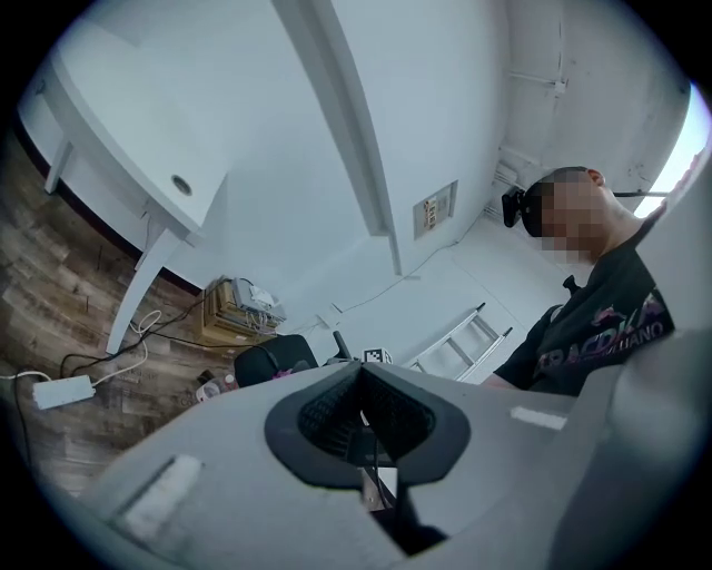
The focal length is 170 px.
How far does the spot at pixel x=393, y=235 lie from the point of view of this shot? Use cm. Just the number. 134.8
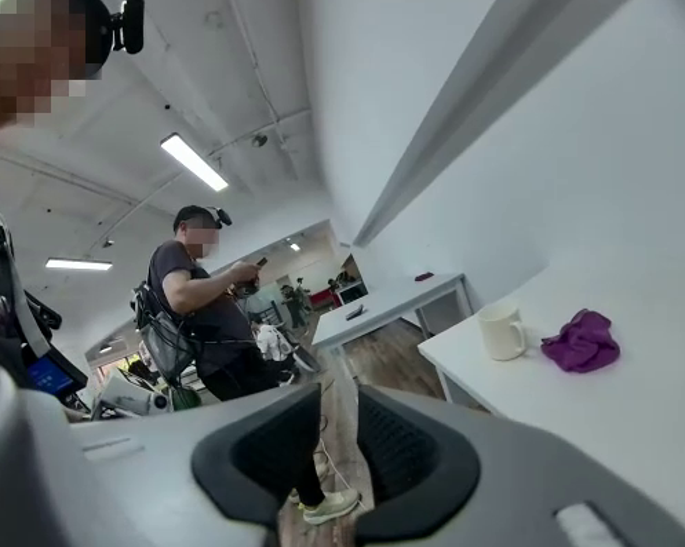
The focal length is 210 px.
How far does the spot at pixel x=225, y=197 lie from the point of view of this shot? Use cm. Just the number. 352.7
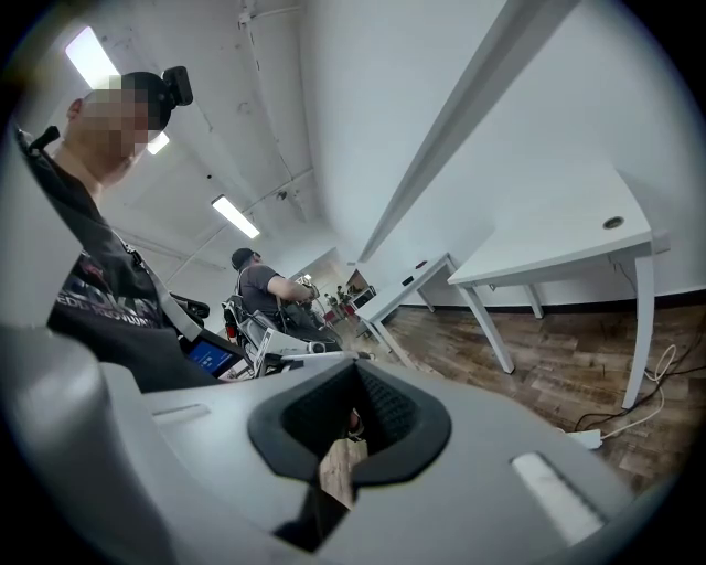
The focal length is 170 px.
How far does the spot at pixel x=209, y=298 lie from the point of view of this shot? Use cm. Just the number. 333.0
